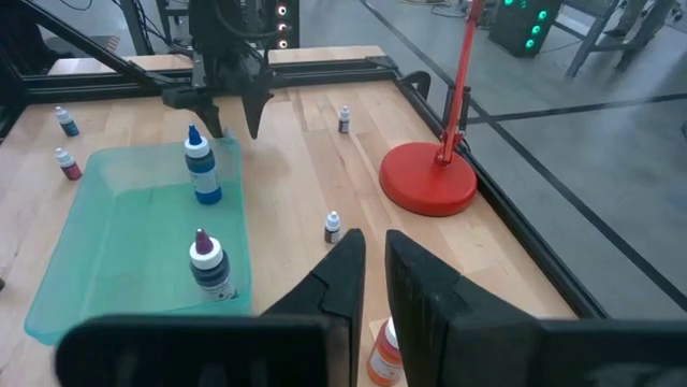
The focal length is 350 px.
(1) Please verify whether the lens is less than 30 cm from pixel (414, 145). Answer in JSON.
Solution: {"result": false}
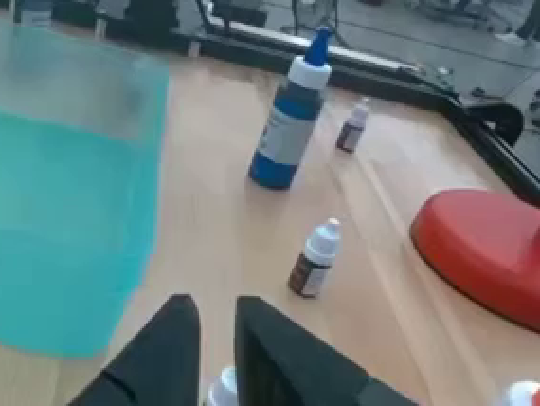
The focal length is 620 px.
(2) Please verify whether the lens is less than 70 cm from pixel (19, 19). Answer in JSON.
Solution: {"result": true}
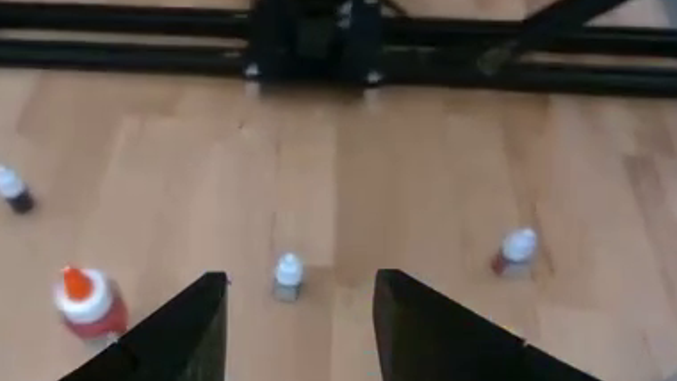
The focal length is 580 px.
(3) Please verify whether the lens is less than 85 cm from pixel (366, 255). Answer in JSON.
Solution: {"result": true}
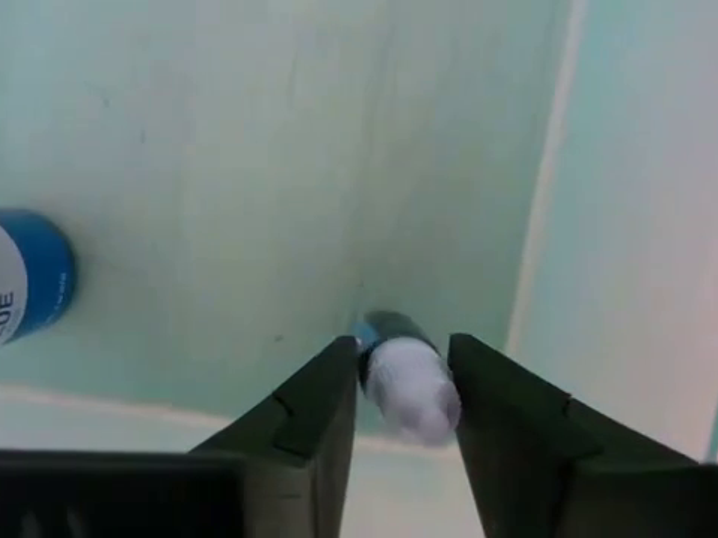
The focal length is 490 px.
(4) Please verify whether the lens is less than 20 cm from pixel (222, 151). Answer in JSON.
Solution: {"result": true}
